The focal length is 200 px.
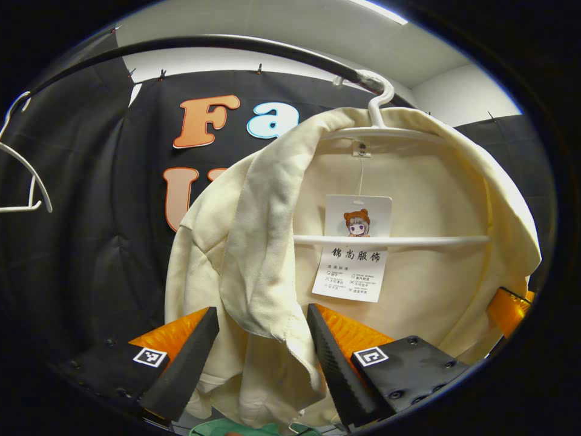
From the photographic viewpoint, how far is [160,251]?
66.1 cm

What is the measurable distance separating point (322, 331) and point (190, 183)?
2.297ft

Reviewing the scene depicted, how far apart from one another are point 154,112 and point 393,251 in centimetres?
101.7

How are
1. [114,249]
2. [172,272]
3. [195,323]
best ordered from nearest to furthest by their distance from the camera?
[195,323] → [172,272] → [114,249]

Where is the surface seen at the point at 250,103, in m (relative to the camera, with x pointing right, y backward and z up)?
(-0.150, -0.680, 0.553)

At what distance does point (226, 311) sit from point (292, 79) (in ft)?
3.543

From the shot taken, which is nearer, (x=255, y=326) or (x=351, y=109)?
(x=255, y=326)

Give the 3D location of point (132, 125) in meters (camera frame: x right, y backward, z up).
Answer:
(-0.691, -0.562, 0.498)

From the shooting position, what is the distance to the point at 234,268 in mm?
132

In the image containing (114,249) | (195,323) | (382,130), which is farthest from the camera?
(114,249)

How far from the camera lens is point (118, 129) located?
20.52 inches

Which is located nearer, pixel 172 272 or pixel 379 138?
pixel 379 138

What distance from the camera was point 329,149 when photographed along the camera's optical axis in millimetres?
144

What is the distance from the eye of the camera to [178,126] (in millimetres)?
615

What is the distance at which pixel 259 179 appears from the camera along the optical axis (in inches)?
5.22

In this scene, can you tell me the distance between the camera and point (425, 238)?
111 mm

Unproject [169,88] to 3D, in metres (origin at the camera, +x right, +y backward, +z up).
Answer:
(-0.561, -0.613, 0.749)

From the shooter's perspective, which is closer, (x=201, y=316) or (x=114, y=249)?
(x=201, y=316)

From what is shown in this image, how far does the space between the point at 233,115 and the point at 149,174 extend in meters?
0.450

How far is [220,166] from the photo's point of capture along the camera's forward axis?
648 mm

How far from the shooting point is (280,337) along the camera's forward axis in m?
0.094

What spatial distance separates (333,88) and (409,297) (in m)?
1.082

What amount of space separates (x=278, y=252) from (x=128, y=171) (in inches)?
33.25
